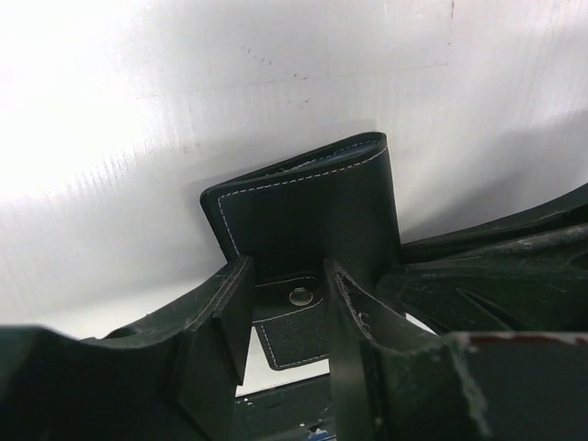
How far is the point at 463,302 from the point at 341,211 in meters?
0.060

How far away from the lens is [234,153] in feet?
0.448

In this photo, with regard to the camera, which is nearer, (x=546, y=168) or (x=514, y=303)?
(x=514, y=303)

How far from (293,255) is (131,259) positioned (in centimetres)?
6.6

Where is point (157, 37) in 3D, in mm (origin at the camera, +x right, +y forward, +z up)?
(-42, 113, 57)

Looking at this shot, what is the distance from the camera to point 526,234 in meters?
0.142

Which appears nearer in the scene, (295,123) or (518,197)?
(295,123)

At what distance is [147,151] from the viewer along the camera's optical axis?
12.9cm

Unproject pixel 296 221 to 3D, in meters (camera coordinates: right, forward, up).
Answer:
(0.001, 0.140, -0.001)

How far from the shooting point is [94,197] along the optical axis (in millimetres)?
133

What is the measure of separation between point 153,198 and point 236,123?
0.043 meters

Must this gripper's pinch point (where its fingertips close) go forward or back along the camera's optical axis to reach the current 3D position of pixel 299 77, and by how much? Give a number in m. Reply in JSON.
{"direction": "back", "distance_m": 0.021}

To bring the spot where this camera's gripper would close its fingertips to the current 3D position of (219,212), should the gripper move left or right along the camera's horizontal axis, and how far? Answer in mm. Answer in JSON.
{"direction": "left", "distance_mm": 23}

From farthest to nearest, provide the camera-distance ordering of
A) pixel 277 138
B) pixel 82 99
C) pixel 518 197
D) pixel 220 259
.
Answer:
pixel 518 197 > pixel 220 259 > pixel 277 138 > pixel 82 99

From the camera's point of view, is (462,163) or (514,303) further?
(462,163)

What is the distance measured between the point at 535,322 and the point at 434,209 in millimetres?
65

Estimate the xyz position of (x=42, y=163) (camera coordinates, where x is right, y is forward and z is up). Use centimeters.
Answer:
(-8.5, 12.3, 1.9)

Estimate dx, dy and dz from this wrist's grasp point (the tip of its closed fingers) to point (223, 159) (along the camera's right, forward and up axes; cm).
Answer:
(-2.2, -1.3, 3.9)

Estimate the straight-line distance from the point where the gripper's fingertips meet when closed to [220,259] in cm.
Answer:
2.8

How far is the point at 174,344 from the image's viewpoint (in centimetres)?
6.3

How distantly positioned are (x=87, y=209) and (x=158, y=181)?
2.8cm

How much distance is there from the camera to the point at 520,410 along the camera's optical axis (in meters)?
0.030

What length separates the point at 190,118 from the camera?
0.416ft

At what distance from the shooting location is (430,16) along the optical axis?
129 millimetres

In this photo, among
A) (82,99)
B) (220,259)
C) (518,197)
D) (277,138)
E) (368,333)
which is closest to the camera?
(368,333)

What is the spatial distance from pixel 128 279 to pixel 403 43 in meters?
0.143

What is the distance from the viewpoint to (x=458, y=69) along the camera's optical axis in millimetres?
140
